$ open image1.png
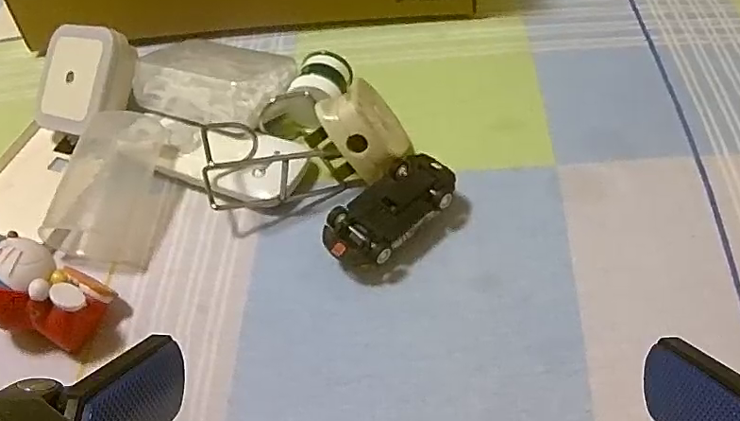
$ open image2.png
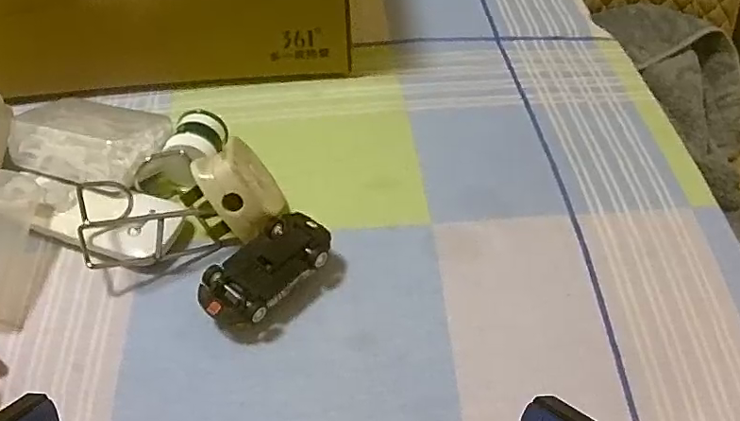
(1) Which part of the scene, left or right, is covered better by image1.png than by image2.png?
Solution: left
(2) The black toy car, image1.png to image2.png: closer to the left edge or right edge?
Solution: left edge
